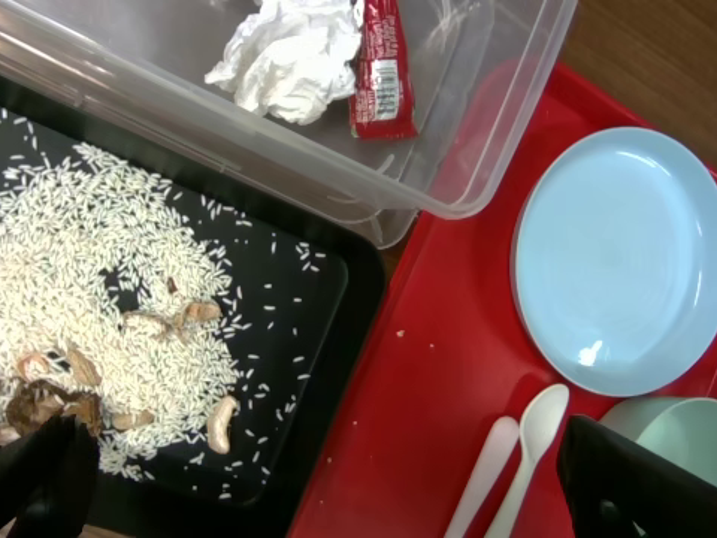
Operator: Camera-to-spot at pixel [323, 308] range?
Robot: roughly 299mm
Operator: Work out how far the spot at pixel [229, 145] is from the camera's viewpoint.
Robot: roughly 275mm
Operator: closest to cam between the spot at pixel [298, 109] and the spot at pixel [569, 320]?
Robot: the spot at pixel [298, 109]
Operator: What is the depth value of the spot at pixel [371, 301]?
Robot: roughly 284mm
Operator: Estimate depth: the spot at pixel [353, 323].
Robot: roughly 291mm
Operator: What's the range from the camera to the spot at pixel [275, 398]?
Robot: roughly 291mm
